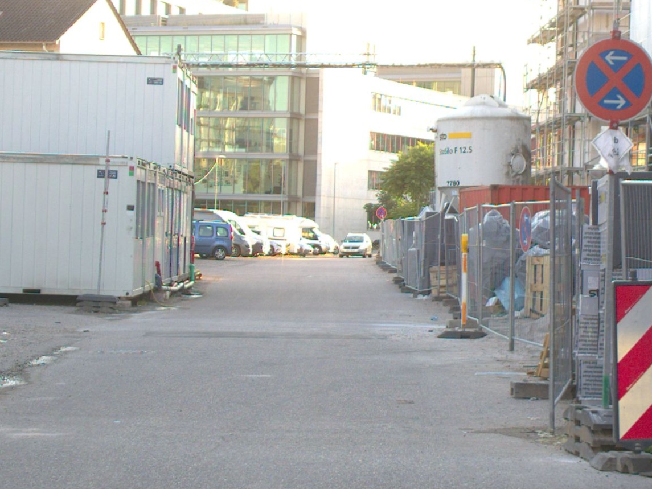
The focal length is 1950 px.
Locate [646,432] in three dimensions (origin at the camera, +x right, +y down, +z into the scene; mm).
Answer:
(2074, 1211, 12637)

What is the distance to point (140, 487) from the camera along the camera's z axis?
12092 millimetres

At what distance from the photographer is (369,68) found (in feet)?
187

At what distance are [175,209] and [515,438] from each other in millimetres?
29896

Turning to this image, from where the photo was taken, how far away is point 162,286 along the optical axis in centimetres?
4188

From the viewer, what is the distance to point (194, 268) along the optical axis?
50967 mm

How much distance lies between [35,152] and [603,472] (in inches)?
1101

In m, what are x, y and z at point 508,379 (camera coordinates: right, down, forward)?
(1.96, 1.45, 21.05)

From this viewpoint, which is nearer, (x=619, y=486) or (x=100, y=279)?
(x=619, y=486)

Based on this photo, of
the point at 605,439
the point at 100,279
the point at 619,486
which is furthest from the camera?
the point at 100,279

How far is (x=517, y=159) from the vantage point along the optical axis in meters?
50.6

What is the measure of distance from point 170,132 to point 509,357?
24669 millimetres

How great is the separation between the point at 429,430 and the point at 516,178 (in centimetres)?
3516

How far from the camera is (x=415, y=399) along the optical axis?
1856cm

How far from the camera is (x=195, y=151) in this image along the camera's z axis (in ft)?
166

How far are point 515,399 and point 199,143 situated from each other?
32909mm

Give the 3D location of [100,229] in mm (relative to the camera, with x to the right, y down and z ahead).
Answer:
(-4494, -306, 38910)

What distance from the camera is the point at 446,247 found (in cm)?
4949

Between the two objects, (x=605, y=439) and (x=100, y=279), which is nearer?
(x=605, y=439)

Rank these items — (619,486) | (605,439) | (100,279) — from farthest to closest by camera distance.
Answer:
1. (100,279)
2. (605,439)
3. (619,486)

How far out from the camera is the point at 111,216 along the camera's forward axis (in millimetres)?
38915

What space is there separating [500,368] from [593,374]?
4890 mm
